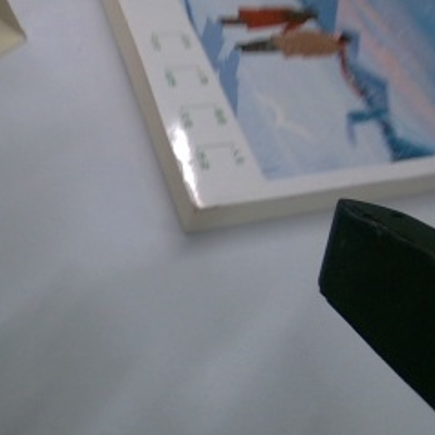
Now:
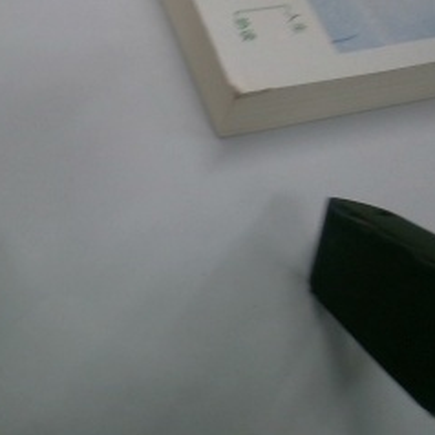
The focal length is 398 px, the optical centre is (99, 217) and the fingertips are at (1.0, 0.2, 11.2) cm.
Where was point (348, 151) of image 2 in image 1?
[281, 246]
